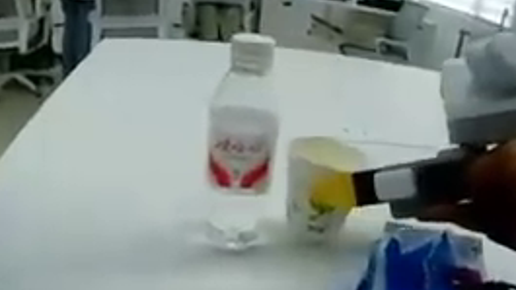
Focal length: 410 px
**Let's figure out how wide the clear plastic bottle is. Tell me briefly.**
The width of the clear plastic bottle is 4.9 centimeters.

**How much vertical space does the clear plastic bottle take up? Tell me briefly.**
The clear plastic bottle rises 17.1 centimeters from the table.

